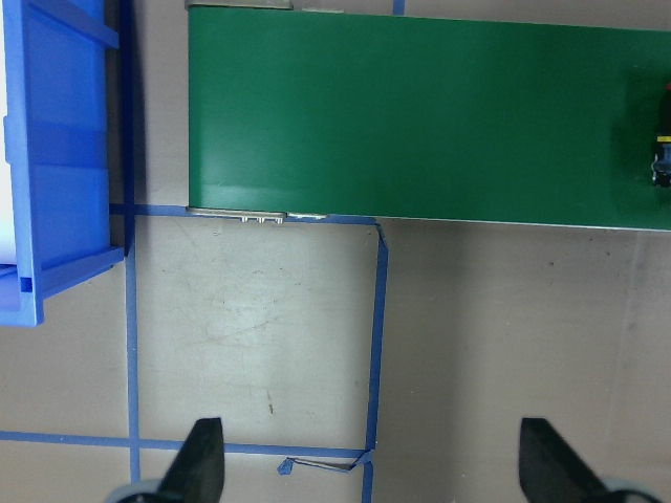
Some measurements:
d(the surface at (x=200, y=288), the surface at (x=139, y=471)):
20.5cm
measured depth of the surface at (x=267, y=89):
36.9cm
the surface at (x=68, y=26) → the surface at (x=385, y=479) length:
48.7cm
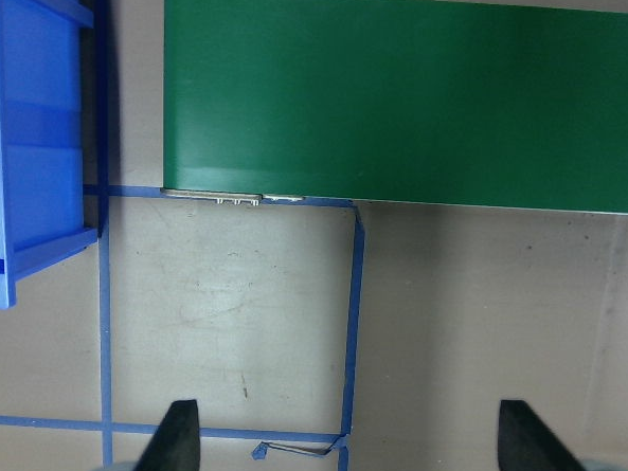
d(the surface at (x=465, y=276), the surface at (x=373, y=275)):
8.7cm
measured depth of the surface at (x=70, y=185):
42.3cm
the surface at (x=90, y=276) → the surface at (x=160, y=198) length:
10.2cm
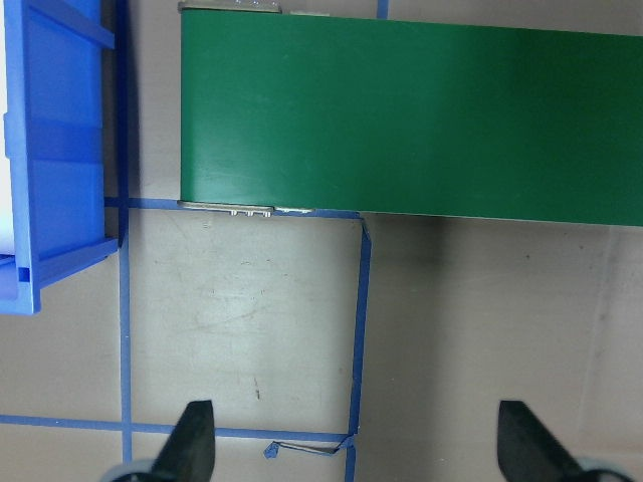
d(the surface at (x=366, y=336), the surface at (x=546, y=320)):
18.2cm
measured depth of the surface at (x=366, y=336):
47.3cm
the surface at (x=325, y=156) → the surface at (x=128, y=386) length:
31.7cm
